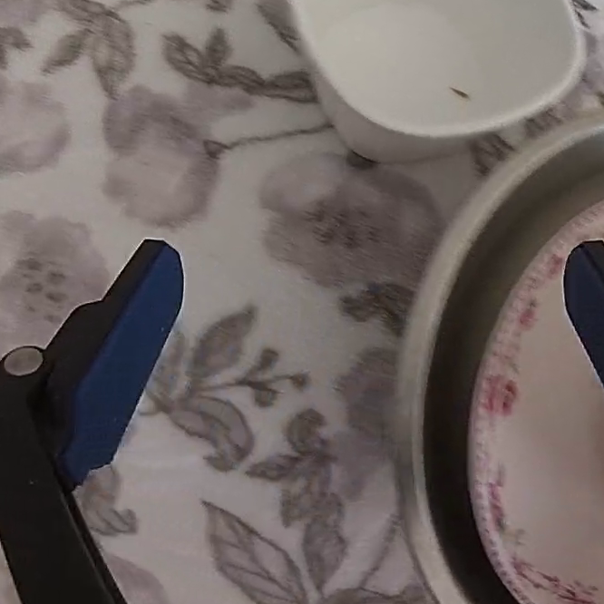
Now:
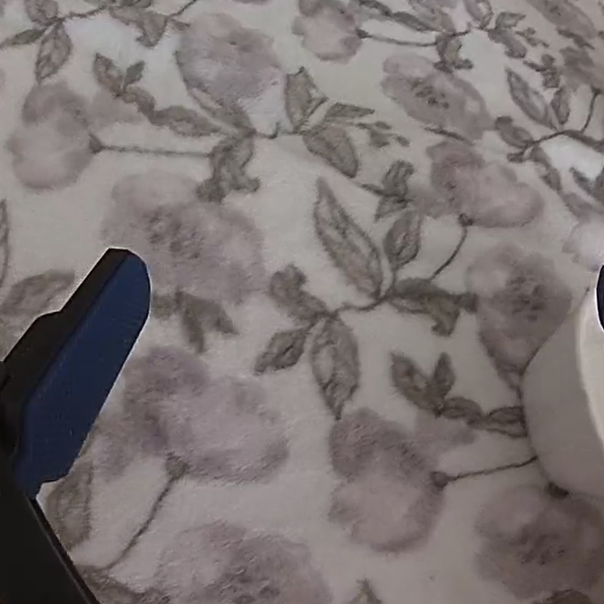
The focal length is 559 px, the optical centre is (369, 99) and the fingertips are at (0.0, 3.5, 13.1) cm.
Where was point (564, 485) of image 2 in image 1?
[369, 154]
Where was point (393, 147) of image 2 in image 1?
out of view
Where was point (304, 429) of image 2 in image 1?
[82, 113]
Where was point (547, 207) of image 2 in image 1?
out of view
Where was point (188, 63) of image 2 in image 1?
out of view
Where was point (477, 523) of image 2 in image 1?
[261, 195]
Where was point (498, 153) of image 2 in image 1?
out of view
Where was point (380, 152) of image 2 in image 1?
out of view
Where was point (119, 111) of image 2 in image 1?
out of view
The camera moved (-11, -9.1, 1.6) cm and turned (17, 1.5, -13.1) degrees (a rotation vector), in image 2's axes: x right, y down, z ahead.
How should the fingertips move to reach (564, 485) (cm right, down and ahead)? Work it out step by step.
In image 1: (369, 154)
Lens distortion: too large to triangulate
Depth ≈ 19.4 cm
Right of the camera ≈ 8.7 cm
Down from the camera ≈ 17.2 cm
From the fingertips = (right, down, depth) − fingertips = (8.7, 17.2, 19.4) − (0.0, 3.5, 13.1) = (8.7, 13.7, 6.3) cm
If I closed now, would that point be between the fingertips? no
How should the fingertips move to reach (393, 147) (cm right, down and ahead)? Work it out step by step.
In image 1: out of view, so can't triangulate
Depth ≈ 29.3 cm
Right of the camera = (x − centre x) × depth ÷ focal length = (393 − 369) × 29.3 ÷ 559 = 1.3 cm
Down from the camera = (y − centre y) × depth ÷ focal length = (147 − 99) × 29.3 ÷ 559 = 2.5 cm
From the fingertips = (right, down, depth) − fingertips = (1.3, 2.5, 29.3) − (0.0, 3.5, 13.1) = (1.3, -1.0, 16.2) cm
If I closed now, would that point be between the fingertips? no
